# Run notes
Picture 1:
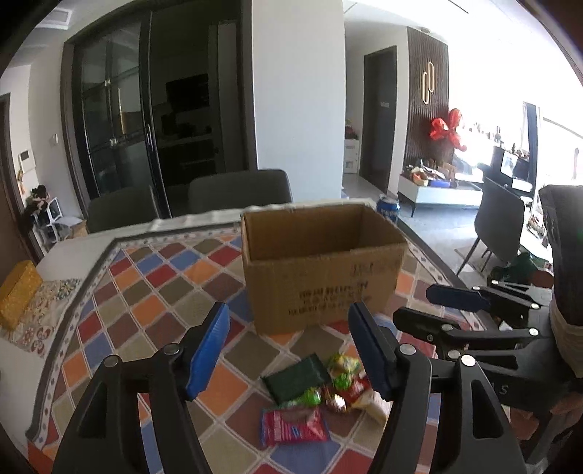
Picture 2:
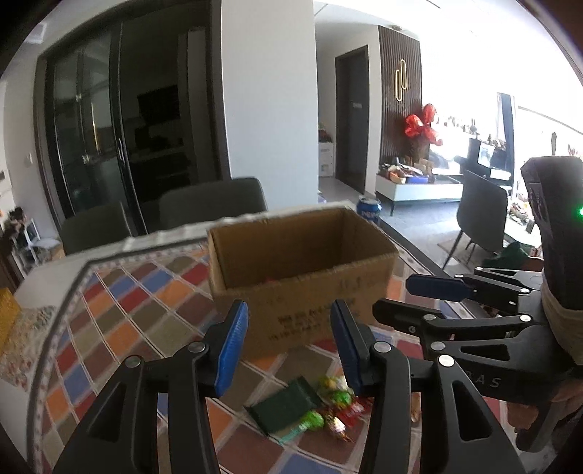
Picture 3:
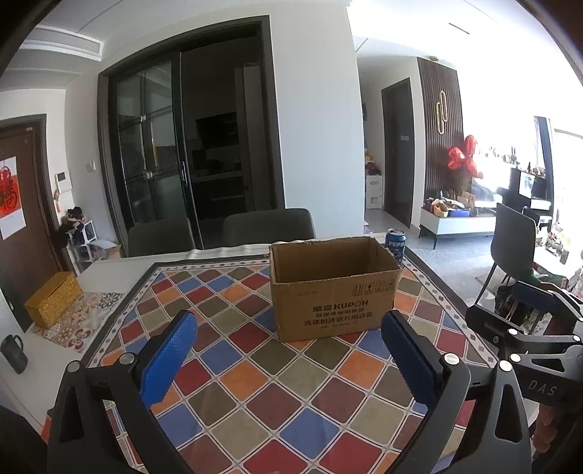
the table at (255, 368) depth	36.5 cm
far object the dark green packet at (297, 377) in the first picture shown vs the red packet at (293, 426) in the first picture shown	the dark green packet
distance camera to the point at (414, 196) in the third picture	254.8 cm
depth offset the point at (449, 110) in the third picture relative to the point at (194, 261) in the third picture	101.2 cm
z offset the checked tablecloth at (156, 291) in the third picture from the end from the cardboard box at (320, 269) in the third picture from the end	14.8 cm
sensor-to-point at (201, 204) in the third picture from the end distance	73.4 cm
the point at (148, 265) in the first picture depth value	49.8 cm
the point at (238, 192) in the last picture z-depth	285.9 cm
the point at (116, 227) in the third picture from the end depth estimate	73.3 cm
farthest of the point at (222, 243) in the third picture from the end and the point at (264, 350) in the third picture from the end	the point at (222, 243) in the third picture from the end
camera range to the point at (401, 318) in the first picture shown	13.9 cm
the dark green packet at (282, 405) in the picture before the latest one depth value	23.1 cm
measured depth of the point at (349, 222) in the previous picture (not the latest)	36.4 cm
